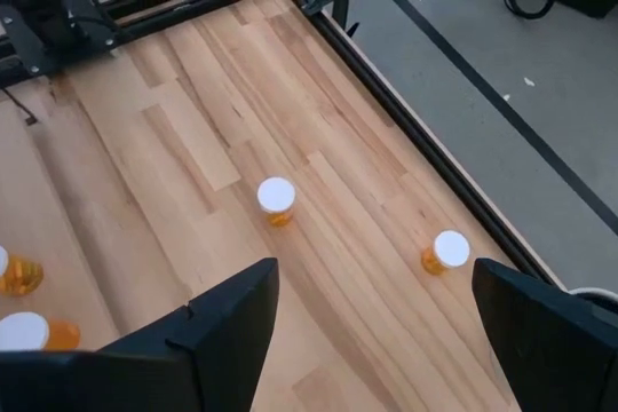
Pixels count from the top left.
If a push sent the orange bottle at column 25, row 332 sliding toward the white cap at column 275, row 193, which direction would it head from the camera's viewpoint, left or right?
right

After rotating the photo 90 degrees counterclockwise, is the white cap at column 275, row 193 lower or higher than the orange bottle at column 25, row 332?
higher

